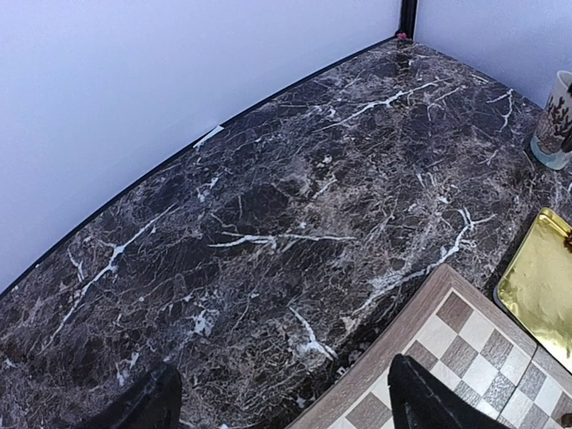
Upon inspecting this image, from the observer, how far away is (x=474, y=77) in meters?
0.503

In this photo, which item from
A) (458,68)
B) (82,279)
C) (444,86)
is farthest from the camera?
(458,68)

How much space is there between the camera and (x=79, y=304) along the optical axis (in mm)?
332

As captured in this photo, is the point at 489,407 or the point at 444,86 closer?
the point at 489,407

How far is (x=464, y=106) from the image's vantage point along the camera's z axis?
0.450 meters

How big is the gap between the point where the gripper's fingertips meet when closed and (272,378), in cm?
20.2

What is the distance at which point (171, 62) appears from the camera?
381 millimetres

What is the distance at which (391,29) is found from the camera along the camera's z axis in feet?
2.090

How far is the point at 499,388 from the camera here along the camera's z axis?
0.199 metres

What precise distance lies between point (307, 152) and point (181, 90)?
0.696 ft

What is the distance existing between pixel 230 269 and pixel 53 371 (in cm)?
27.5

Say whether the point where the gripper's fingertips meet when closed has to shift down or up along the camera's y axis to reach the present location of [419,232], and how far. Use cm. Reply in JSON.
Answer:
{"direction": "up", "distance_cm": 3.4}

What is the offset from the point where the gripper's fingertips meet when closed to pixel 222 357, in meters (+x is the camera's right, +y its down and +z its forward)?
(-0.058, 0.089, 0.191)

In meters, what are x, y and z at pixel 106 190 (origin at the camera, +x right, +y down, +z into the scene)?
(-0.272, -0.040, 0.434)

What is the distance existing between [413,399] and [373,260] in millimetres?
259

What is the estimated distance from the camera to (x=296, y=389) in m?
0.258

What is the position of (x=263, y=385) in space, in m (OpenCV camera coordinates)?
(-0.015, 0.162, 0.263)

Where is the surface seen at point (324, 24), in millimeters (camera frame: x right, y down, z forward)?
(89, -368, 508)

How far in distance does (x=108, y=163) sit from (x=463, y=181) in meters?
0.511

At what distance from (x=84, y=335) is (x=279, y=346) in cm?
24.3

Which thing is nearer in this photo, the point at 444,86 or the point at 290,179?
the point at 290,179

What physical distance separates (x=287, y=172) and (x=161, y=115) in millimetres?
213

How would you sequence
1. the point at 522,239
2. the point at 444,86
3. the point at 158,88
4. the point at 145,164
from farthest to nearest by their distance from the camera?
the point at 444,86 > the point at 145,164 > the point at 158,88 > the point at 522,239

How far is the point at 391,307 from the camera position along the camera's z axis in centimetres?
28.9

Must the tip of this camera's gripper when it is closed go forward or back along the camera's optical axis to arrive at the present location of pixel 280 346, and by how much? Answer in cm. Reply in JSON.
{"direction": "forward", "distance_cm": 19.1}

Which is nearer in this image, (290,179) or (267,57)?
(290,179)

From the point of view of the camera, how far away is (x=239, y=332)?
297mm
